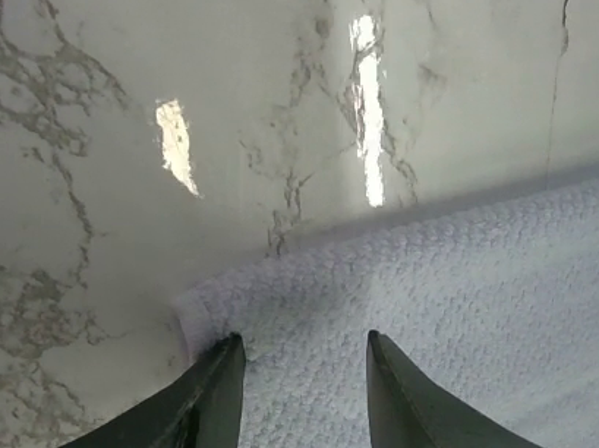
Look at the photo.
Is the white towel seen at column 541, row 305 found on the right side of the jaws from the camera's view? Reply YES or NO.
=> YES.
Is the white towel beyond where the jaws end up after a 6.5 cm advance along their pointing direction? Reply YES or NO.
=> NO.
